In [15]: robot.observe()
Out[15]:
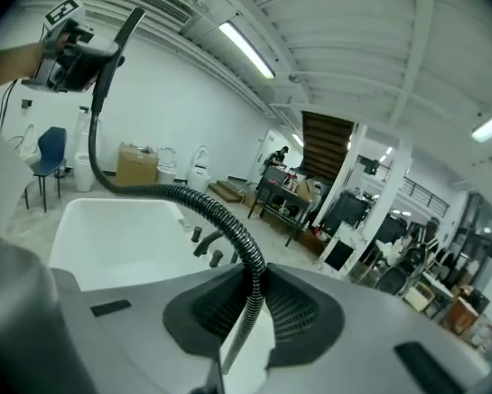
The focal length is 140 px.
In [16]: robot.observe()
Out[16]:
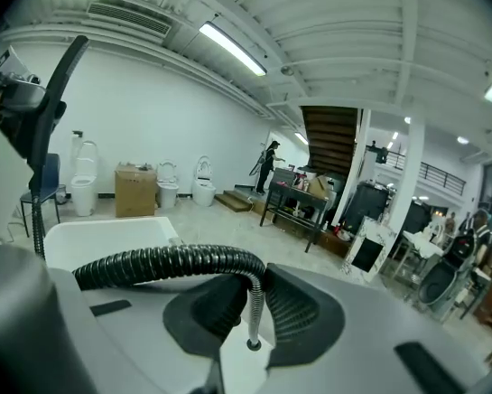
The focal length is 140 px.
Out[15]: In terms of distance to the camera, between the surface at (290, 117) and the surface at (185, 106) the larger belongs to the surface at (290, 117).
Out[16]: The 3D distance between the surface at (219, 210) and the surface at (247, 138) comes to two hundred fourteen centimetres.
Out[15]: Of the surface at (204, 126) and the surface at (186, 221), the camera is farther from the surface at (204, 126).
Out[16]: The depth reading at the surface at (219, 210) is two hundred eighty-one centimetres.
